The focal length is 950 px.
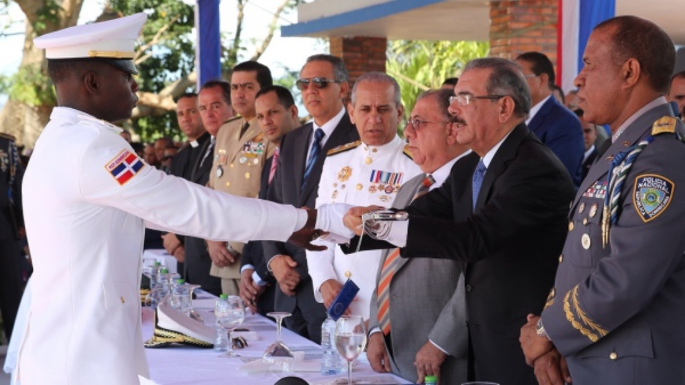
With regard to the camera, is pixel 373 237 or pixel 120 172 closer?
pixel 120 172

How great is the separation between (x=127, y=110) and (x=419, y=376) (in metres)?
1.46

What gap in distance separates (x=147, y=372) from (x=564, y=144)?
2943mm

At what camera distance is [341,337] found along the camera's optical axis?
2.82 metres

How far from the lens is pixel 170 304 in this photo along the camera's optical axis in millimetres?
4043

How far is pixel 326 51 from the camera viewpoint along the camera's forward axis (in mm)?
20891

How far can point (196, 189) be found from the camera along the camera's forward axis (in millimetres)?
2613

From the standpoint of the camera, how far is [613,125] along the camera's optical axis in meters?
2.78

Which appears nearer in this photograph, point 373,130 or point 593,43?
point 593,43

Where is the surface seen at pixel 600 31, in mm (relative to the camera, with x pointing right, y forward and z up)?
(750, 2770, 467)

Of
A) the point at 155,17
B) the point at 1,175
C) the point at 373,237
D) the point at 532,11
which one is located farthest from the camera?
the point at 155,17

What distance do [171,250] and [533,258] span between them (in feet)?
14.2

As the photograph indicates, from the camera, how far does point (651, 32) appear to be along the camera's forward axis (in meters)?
2.70

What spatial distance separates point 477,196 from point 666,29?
11117mm

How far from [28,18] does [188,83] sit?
3.88 m

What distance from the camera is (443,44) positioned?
20.6 m

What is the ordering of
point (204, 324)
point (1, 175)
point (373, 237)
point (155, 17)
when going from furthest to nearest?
point (155, 17)
point (1, 175)
point (204, 324)
point (373, 237)

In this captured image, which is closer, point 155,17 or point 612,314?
point 612,314

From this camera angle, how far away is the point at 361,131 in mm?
4504

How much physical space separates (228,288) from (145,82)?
44.2 feet

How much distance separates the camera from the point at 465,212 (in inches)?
137

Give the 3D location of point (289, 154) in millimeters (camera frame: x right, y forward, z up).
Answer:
(-301, 5359, 213)

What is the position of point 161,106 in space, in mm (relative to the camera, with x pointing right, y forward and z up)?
(-3484, 18359, 1653)
